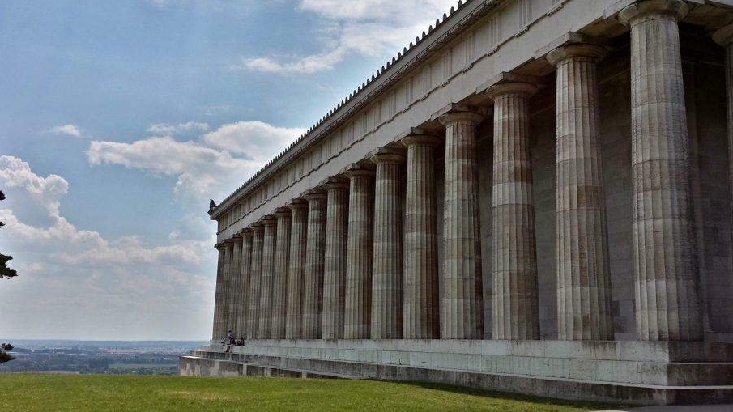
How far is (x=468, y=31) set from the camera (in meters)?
38.9

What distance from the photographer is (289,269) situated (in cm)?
6718

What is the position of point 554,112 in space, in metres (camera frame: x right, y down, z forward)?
(11.32, -5.61, 42.28)

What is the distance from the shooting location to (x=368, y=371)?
115ft

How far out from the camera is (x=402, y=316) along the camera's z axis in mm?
47763

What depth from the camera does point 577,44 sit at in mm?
30885

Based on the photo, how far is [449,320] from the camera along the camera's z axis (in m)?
37.8

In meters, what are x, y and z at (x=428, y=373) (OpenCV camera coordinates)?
(2.75, 7.50, 31.12)

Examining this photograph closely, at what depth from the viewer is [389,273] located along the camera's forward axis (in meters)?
47.9

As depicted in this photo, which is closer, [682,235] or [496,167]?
[682,235]

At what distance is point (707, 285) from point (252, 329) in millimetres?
54616

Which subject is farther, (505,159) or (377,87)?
(377,87)

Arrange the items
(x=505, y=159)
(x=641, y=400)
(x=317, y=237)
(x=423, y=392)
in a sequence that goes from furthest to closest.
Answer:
(x=317, y=237), (x=505, y=159), (x=423, y=392), (x=641, y=400)

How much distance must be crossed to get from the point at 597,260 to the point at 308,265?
36.6 m

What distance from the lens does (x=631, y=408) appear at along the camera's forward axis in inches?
775

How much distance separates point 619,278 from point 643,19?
13840 millimetres

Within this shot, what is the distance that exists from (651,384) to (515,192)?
1365 centimetres

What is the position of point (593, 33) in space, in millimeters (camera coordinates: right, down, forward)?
(9851, -7496, 30541)

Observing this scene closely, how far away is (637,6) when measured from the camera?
1074 inches

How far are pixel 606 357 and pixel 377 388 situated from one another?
28.1 ft

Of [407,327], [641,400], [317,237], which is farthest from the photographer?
[317,237]

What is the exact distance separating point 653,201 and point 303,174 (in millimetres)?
42574

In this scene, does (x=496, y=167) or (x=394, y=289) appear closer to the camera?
(x=496, y=167)
